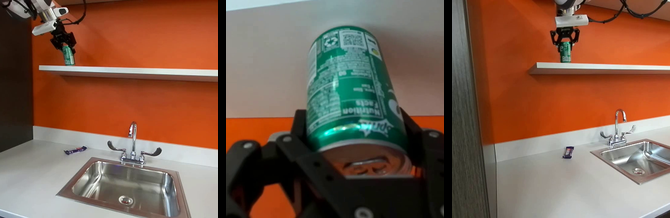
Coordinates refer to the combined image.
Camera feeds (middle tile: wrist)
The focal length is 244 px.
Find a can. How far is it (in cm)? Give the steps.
Position in the image: (354, 84)
Opposite edges: (306, 111), (396, 97)
Size in pixels = sqrt((396 - 306)^2 + (111 - 97)^2) = 91 px
Real size ≈ 5.2 cm
Depth = focal length * real size / size in pixels = 244 * 5.2 / 91 = 13.9 cm
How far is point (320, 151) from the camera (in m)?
0.12
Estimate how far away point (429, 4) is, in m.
0.16
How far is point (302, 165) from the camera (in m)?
0.10
